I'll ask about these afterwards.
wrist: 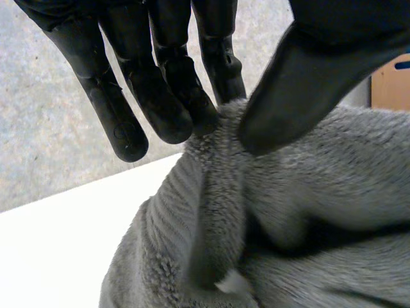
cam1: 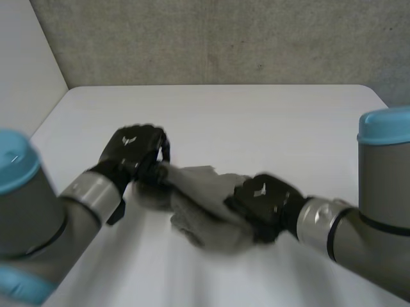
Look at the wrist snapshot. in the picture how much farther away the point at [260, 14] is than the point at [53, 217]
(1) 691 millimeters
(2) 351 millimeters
(2) 351 millimeters
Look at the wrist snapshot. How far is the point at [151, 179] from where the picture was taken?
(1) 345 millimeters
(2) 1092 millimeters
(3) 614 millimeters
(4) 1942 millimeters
(3) 614 millimeters
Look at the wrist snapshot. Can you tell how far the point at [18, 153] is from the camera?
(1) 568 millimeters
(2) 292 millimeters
(1) 568 millimeters
